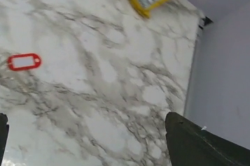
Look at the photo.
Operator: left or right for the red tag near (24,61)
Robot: Left
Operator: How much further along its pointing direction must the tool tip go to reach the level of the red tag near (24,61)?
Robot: 7.4 inches
